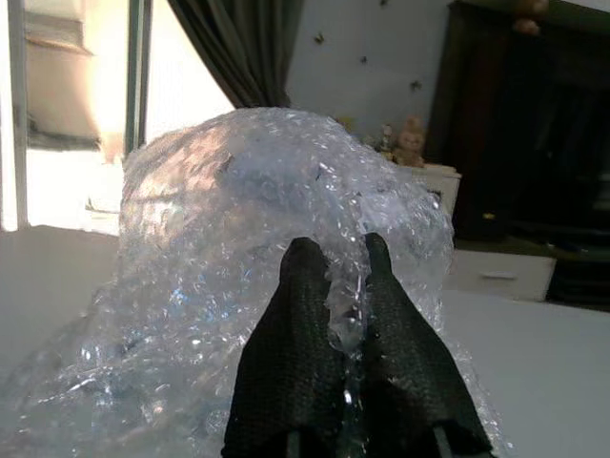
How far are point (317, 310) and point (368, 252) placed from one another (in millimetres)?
24

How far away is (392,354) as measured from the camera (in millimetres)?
62

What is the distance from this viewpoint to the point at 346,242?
9.2 centimetres

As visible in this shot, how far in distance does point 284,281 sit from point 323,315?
1.3cm

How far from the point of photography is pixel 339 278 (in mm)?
79

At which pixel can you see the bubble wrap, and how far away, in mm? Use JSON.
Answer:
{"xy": [239, 239], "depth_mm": 124}

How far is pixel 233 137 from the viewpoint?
0.469 ft

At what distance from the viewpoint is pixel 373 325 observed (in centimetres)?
6.6

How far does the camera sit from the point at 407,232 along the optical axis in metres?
0.13

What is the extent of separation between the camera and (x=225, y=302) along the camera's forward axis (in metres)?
0.12

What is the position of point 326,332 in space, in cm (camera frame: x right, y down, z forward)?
(0.4, 1.8, 6.4)

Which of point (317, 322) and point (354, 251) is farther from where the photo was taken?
point (354, 251)

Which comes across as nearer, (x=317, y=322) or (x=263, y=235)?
(x=317, y=322)

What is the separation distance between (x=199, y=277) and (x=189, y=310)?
0.43 inches

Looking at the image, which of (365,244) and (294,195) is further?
(294,195)

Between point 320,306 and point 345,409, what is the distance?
0.02 metres

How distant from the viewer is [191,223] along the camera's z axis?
0.14 meters

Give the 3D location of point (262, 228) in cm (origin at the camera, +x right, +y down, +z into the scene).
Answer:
(-1.3, 0.1, 12.2)
